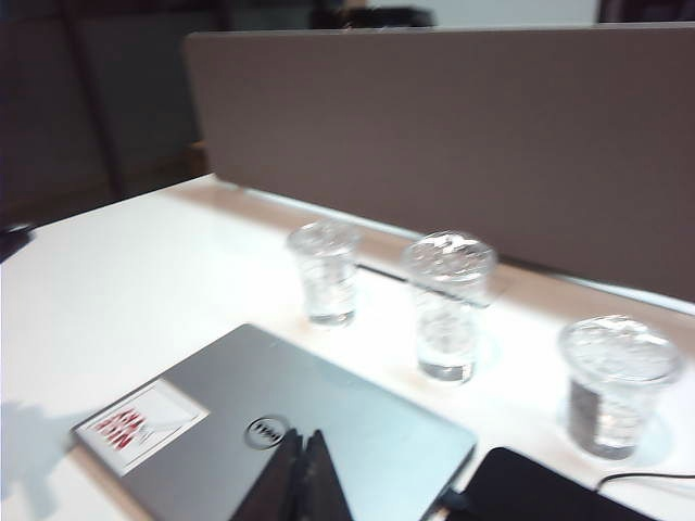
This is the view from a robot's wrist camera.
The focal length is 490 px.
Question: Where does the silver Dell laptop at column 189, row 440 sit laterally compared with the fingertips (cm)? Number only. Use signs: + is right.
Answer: -14.9

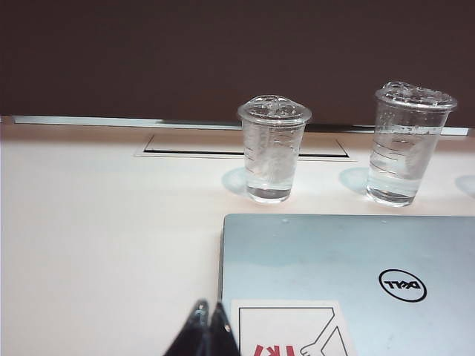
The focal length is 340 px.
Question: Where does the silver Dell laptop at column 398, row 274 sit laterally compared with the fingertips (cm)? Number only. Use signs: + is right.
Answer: +15.2

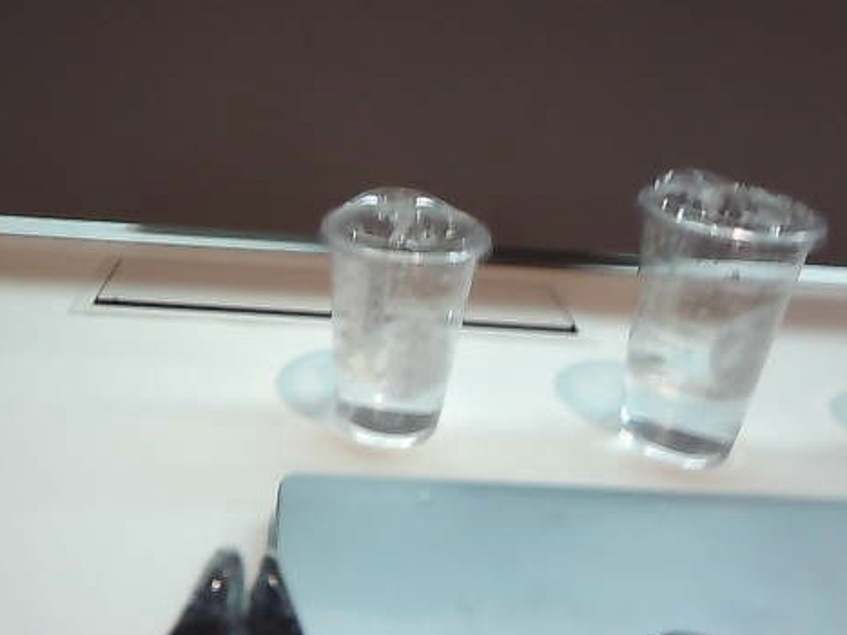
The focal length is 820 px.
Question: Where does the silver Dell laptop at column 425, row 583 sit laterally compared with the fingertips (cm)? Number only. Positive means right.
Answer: +4.8

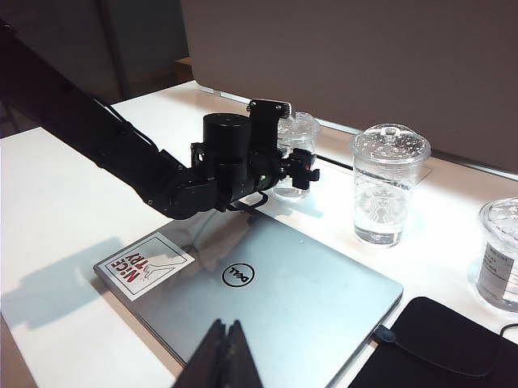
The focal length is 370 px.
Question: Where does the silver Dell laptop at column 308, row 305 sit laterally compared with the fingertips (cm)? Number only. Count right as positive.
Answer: +5.4

